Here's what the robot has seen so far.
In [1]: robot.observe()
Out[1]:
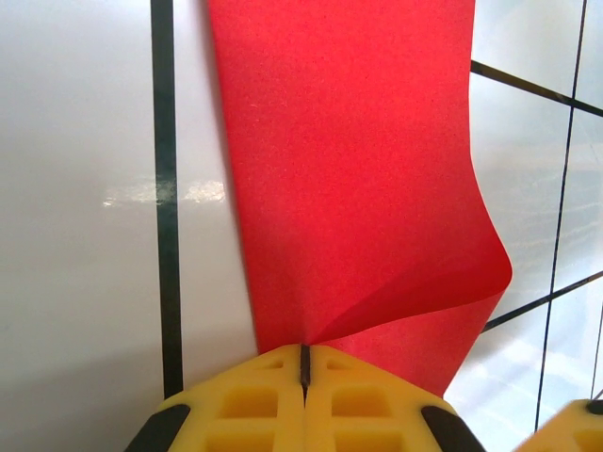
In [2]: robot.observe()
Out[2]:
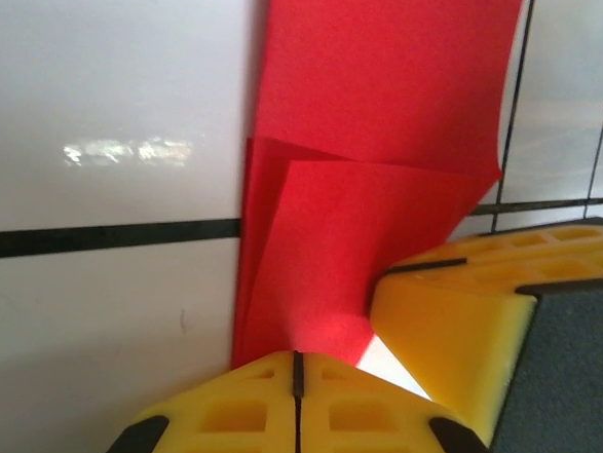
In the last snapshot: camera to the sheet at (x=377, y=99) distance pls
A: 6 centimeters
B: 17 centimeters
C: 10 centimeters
C: 10 centimeters
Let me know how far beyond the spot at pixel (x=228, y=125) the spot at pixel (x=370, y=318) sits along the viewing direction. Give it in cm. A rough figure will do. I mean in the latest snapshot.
4 centimeters.
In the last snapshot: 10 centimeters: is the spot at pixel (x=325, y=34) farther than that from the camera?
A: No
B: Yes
A: No
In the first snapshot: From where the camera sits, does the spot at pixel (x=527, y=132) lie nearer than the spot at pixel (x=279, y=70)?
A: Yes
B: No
B: No
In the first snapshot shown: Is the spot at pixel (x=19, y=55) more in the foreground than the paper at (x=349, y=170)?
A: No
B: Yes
B: Yes
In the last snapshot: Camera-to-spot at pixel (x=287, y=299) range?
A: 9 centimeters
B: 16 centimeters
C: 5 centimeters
A: 9 centimeters
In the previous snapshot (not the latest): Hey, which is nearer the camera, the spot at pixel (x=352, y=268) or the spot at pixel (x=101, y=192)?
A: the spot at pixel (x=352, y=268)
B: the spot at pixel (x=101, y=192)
B: the spot at pixel (x=101, y=192)
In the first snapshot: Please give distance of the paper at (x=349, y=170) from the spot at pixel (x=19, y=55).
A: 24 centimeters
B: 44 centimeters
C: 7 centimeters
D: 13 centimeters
C: 7 centimeters
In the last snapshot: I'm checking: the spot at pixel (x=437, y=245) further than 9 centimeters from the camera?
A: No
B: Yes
B: Yes
